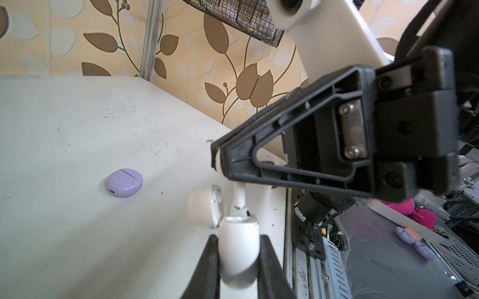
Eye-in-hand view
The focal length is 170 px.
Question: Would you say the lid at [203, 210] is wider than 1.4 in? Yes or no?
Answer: No

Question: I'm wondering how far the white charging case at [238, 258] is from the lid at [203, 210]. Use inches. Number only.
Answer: 1.0

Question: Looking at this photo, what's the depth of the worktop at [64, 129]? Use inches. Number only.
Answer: 12.8

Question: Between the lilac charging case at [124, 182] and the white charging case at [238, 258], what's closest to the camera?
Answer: white charging case

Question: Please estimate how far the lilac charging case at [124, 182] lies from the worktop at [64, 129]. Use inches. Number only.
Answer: 7.4

